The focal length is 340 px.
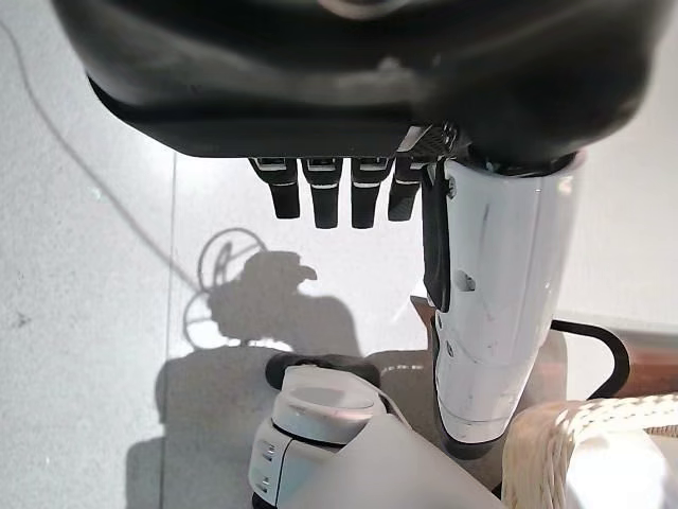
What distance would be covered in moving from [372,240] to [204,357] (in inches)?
12.46

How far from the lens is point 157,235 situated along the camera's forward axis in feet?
1.674

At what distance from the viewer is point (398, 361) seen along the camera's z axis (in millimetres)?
566

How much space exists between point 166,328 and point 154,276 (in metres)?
0.078

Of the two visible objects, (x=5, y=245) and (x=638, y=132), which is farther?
(x=638, y=132)

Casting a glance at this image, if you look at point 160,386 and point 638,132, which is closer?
point 160,386

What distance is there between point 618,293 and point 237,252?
672mm

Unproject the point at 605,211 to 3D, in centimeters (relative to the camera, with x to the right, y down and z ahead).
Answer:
(48.0, -6.9, 64.2)

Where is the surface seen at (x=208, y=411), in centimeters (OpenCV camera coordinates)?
(-20.1, 23.4, 49.3)

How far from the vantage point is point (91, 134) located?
51.3 cm

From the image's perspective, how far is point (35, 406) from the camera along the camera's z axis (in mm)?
453

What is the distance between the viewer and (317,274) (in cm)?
55.6

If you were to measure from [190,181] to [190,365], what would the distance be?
0.898ft

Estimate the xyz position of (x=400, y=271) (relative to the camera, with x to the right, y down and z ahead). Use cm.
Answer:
(9.0, 4.0, 59.2)

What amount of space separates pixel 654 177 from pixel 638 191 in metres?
0.055

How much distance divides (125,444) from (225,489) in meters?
0.149

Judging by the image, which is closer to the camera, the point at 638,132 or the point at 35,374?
the point at 35,374

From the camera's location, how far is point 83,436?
45.9cm

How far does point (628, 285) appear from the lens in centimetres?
63.2

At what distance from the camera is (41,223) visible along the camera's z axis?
0.484 metres

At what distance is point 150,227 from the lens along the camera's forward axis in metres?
0.510
